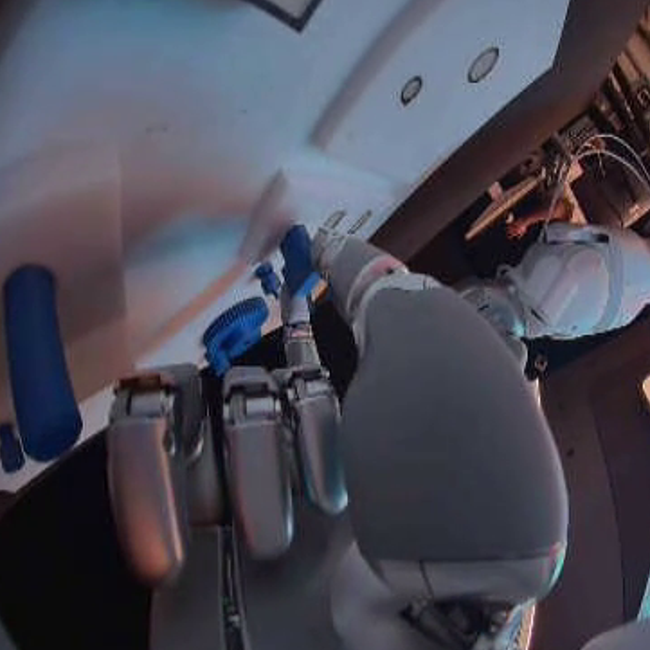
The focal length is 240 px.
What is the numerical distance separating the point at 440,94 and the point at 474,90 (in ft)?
0.119

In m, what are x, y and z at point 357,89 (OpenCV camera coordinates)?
(0.010, -0.072, 0.076)

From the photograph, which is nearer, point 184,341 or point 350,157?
point 350,157

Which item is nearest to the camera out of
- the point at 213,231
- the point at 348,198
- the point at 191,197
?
the point at 191,197

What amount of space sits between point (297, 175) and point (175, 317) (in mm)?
98

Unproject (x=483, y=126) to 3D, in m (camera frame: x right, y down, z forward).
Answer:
(0.134, -0.144, 0.159)

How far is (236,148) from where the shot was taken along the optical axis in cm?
7.4

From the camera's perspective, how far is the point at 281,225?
128 millimetres

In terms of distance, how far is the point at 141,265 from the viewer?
0.274 ft

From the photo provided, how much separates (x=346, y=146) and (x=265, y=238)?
0.057 meters

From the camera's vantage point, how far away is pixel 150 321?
0.386 ft

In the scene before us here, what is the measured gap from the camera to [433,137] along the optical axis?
0.135m

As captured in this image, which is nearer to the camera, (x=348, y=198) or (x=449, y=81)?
(x=449, y=81)

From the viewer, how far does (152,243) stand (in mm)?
80

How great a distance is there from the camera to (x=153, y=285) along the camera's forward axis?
9.9 centimetres

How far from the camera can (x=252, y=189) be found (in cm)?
9.7

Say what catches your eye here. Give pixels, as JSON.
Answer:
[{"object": "blue cylinder", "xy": [35, 359]}]

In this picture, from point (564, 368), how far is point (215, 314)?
3309mm
